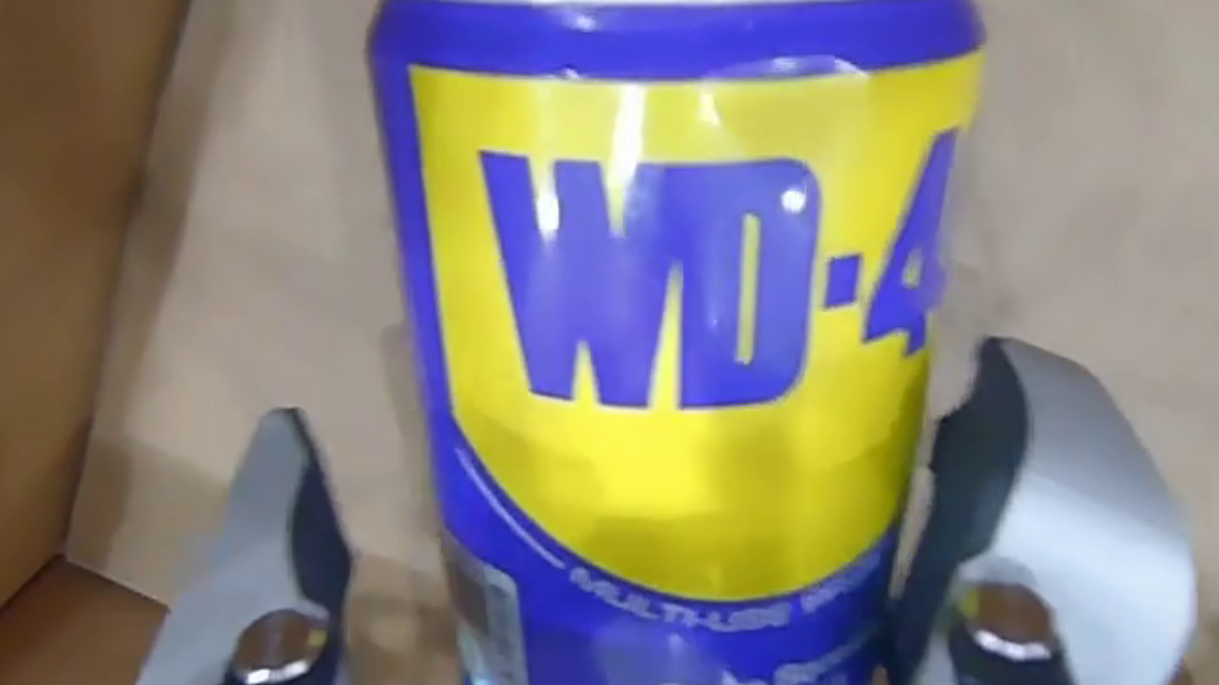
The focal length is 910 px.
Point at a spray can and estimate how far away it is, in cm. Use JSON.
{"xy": [678, 42], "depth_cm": 7.0}
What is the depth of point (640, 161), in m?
0.073
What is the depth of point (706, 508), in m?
0.089
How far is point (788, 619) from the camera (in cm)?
9.8
